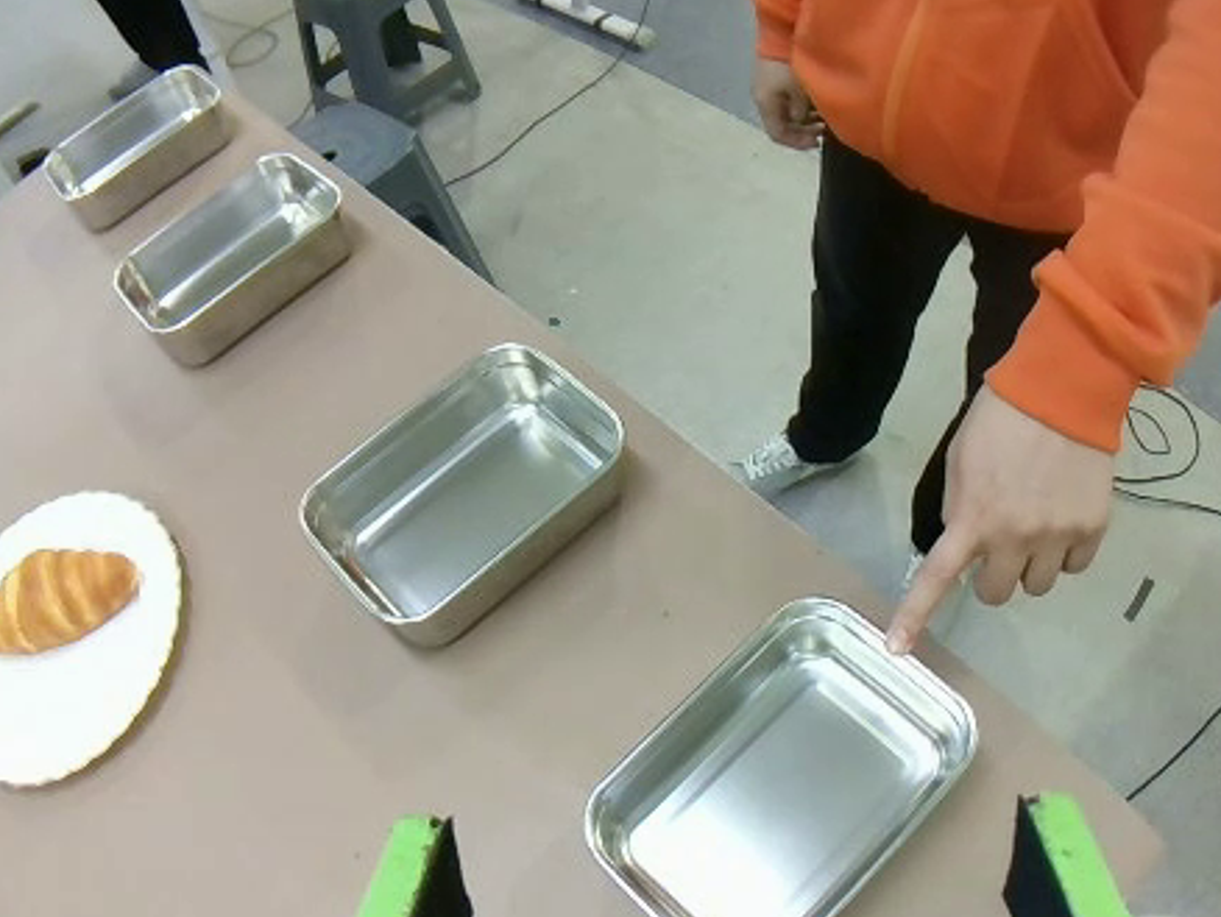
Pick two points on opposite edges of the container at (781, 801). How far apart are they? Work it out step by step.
Real size ~ 18.8 cm
Edges: (652, 916), (911, 658)
Size in pixels = sqrt((911 - 652)**2 + (916 - 658)**2) = 366 px
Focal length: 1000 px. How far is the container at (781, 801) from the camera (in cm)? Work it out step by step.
Depth = focal length * real size / size in pixels = 1000 * 18.8 / 366 = 51.4 cm
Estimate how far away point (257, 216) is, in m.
0.772
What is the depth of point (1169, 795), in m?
1.390
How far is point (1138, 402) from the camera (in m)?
1.740
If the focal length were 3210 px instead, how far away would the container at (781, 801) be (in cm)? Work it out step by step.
Depth = focal length * real size / size in pixels = 3210 * 18.8 / 366 = 164.9 cm
